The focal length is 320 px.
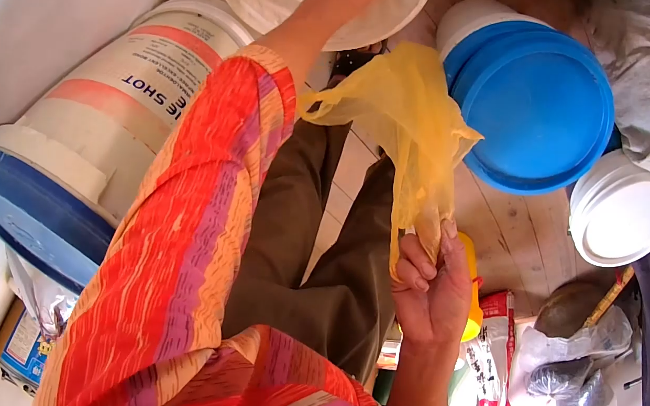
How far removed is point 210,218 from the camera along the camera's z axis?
7.05 inches

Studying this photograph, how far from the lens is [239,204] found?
211 mm

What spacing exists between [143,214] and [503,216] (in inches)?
46.67

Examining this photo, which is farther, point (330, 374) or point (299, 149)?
point (299, 149)

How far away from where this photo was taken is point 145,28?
13.95 inches

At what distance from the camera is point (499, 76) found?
39.5 centimetres

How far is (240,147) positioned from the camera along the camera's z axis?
0.754 ft

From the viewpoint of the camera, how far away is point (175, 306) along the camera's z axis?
0.142m

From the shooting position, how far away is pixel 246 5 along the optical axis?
0.433 metres

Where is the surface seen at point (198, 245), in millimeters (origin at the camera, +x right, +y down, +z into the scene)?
(-69, 23, 167)

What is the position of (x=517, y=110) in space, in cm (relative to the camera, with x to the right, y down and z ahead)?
(30.9, -15.3, 43.3)

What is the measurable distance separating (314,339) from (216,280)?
337 millimetres

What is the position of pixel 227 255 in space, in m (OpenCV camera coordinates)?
(-0.058, 0.031, 0.185)

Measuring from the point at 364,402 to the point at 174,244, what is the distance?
0.170 m

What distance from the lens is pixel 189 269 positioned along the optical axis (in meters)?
0.154

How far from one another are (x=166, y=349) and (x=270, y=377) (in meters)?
0.101

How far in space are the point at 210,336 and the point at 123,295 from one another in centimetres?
4.8

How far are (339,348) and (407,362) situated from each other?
211 millimetres

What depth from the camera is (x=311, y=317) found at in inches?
18.81
